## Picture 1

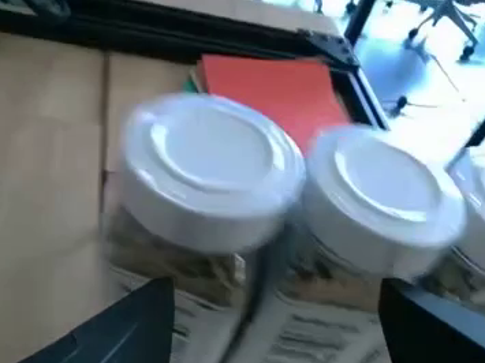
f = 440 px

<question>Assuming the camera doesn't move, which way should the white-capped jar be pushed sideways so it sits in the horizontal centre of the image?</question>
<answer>left</answer>
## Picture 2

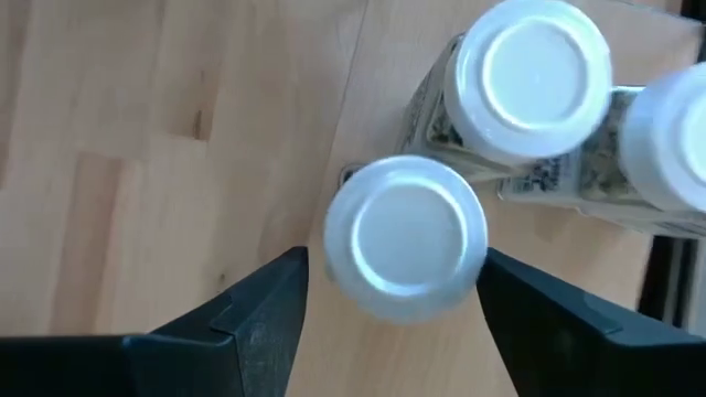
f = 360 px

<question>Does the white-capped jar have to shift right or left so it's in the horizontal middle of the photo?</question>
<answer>left</answer>
